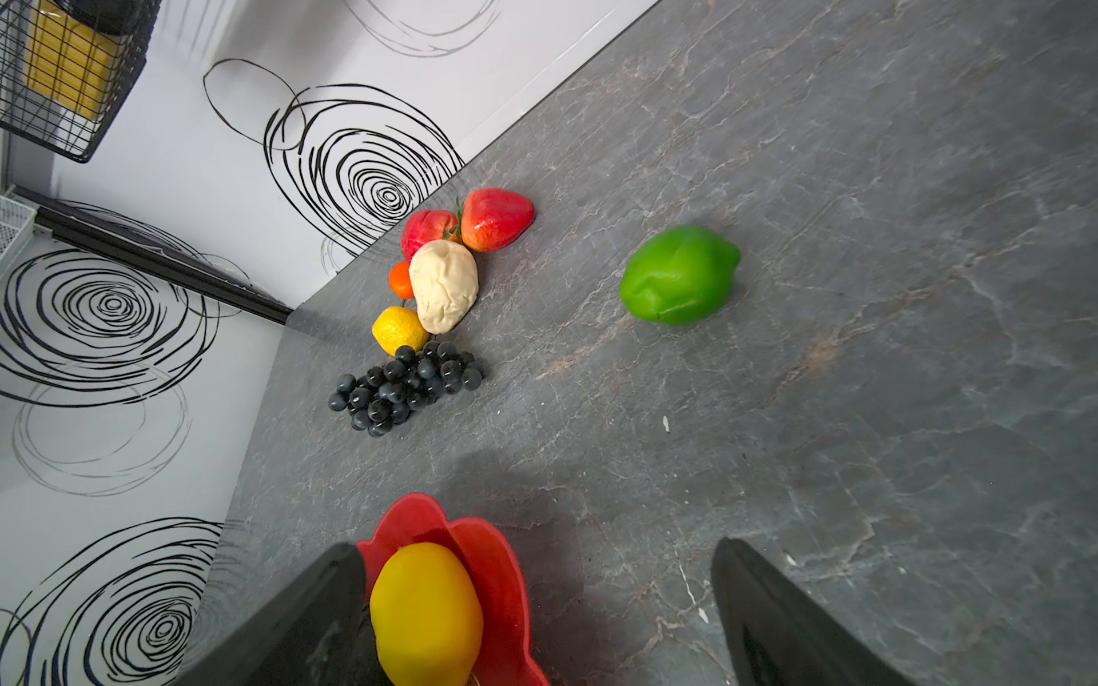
Operator: Seen from the camera, which is farther off, the dark green-capped fruit at (676, 282) or the red flower-shaped fruit bowl?
Options: the dark green-capped fruit | the red flower-shaped fruit bowl
Robot: the red flower-shaped fruit bowl
Operator: the dark green-capped fruit at (676, 282), width
Options: 9cm | 6cm | 13cm | 19cm
Robot: 6cm
Operator: What is the Euclidean distance between the yellow lemon at (425, 606) and the red flower-shaped fruit bowl at (413, 522)?
Options: 10cm | 16cm | 6cm | 4cm
Robot: 6cm
Operator: depth from camera for the yellow lemon at (425, 606)
Options: 23cm | 42cm
Robot: 23cm
